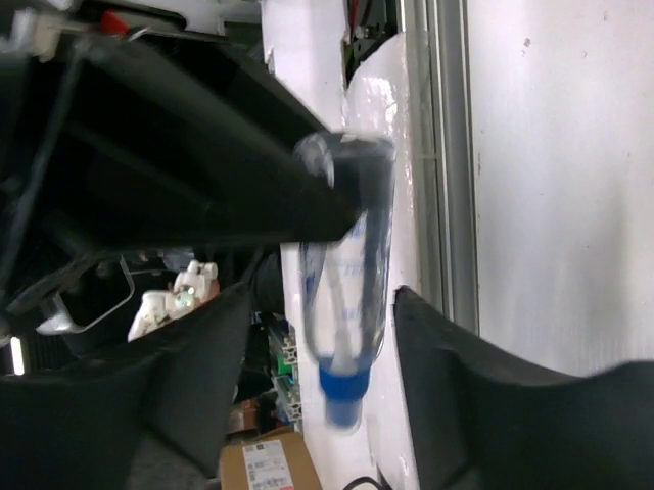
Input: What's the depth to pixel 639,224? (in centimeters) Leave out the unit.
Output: 15
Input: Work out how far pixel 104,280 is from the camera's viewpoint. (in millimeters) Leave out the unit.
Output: 206
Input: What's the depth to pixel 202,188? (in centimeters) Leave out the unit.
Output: 11
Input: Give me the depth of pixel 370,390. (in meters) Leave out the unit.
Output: 0.43
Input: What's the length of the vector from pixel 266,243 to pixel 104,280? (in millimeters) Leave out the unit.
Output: 136
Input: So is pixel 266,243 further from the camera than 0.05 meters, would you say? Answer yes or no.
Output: yes
